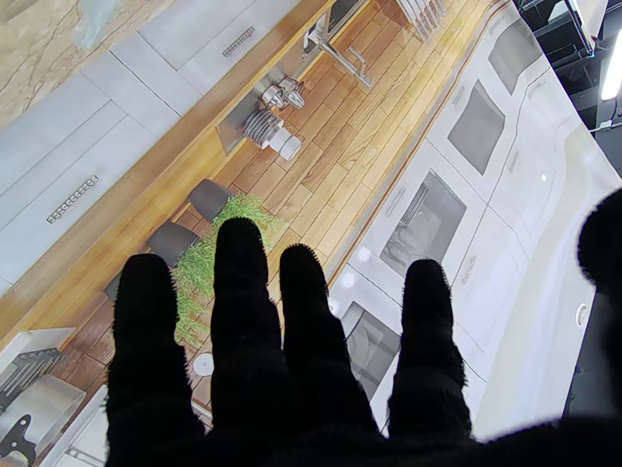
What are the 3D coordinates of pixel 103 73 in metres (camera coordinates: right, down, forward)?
(-0.278, -0.215, 0.480)

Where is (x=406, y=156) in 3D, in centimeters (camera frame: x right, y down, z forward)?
(18.4, -14.8, 67.6)

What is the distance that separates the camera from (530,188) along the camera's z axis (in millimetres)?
824

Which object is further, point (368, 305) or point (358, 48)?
point (358, 48)

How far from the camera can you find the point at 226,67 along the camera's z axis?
0.574 meters

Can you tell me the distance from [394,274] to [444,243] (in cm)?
13.6

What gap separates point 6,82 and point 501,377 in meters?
0.892

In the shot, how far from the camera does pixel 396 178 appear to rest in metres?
0.658

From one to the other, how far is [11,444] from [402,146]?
71.3 cm

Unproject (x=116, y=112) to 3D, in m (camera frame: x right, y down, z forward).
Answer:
(-0.266, -0.165, 0.488)

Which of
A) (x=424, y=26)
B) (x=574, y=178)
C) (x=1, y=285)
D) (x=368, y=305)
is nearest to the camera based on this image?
(x=1, y=285)

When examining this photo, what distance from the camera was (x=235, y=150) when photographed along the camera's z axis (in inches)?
21.99

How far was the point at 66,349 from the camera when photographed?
0.444 metres

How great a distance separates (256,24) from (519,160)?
65.5 centimetres

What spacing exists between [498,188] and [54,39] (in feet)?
2.602

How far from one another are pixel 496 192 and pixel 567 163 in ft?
1.122

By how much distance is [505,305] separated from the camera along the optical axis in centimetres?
73.4

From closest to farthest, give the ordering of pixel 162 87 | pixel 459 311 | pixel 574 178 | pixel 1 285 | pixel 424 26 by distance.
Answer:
1. pixel 1 285
2. pixel 162 87
3. pixel 459 311
4. pixel 424 26
5. pixel 574 178

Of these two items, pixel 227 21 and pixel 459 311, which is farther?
pixel 459 311

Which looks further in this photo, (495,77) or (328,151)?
(495,77)

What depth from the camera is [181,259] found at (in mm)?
507

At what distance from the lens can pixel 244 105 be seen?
0.577 m

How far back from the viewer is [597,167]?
1.016 metres
